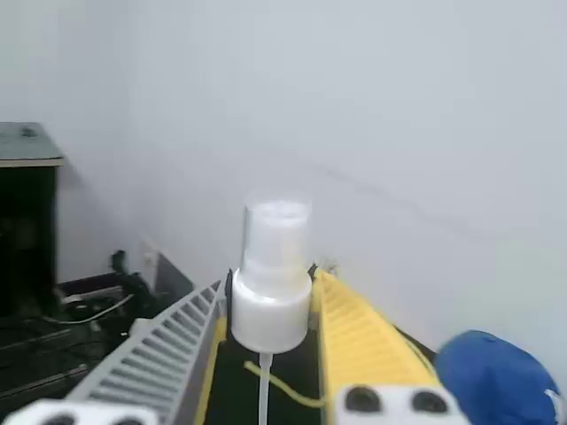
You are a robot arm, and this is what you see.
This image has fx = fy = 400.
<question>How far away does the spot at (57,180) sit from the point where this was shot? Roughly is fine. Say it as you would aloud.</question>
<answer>One hundred seventy-four centimetres</answer>
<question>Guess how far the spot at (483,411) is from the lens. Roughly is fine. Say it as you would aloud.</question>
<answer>Fifty-two centimetres</answer>
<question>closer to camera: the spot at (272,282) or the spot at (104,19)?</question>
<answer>The spot at (272,282)</answer>
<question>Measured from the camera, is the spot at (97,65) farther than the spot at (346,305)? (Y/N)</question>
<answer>Y</answer>
